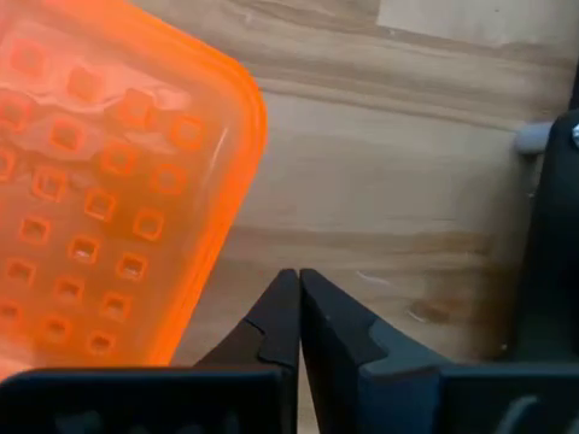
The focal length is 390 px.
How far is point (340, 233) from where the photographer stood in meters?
0.16

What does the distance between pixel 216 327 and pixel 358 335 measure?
97 millimetres

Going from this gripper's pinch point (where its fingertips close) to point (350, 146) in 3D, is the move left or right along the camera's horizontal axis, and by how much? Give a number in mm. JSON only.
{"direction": "right", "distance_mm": 20}

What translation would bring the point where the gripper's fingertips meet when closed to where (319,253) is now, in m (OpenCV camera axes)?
(0.008, -0.004, 0.049)

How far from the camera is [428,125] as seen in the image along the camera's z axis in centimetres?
16.1

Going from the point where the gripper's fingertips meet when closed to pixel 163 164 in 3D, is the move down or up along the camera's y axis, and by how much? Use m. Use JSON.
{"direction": "up", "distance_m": 0.038}

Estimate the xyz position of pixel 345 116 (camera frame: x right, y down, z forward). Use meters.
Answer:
(0.022, -0.039, 0.154)

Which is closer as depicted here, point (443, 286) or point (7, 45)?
point (7, 45)

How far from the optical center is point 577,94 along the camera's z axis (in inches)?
6.44

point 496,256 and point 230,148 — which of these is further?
point 496,256

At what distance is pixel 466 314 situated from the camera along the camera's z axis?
17.5cm

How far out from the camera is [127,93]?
5.18 inches

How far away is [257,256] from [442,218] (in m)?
0.08

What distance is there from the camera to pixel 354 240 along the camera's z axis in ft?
0.53

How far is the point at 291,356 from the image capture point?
0.06 meters

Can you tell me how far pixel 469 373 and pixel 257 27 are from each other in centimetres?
14.0

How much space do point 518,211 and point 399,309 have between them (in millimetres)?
66

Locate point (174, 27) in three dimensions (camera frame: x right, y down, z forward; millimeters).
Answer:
(-41, -68, 138)

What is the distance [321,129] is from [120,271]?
9.3 cm

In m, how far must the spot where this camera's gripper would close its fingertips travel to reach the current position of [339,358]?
0.04

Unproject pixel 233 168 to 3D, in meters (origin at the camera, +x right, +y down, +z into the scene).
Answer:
(-0.021, -0.018, 0.144)

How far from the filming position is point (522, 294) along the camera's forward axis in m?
0.15

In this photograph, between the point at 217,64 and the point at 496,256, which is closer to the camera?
the point at 217,64

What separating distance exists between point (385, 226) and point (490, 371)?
128 mm

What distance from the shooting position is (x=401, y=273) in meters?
0.17
